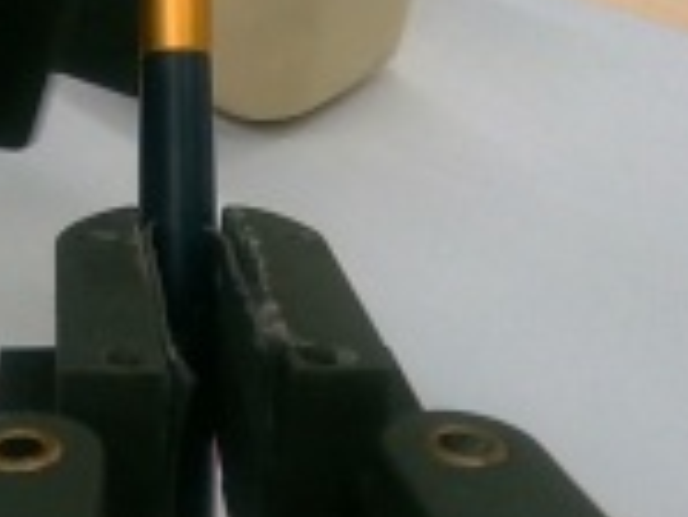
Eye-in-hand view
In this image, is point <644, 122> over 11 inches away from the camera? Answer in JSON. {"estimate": true}
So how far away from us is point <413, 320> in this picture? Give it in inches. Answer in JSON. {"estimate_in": 10.9}
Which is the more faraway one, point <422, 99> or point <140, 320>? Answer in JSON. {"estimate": "point <422, 99>"}
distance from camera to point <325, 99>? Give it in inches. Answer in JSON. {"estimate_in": 13.8}
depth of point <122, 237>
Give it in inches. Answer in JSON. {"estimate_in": 3.6}
